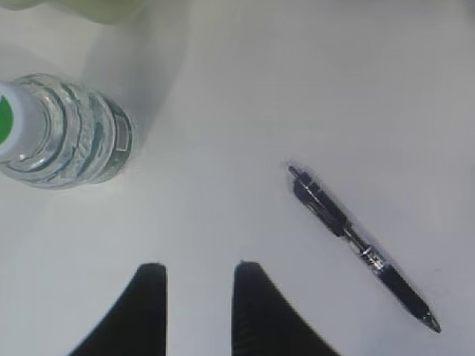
closer object to fingertips the pen at 309,192 vs the bottle	the bottle
